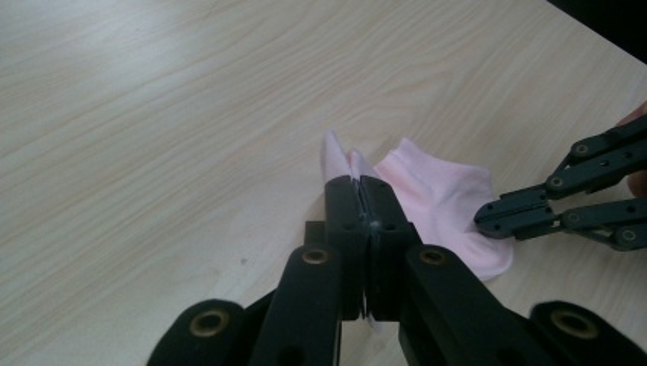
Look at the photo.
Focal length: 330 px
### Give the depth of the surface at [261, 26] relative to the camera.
It's 26.8 centimeters away.

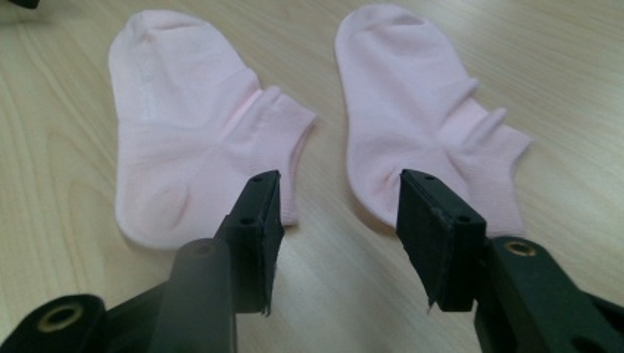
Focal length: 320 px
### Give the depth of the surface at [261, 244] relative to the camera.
It's 7.1 centimeters away.

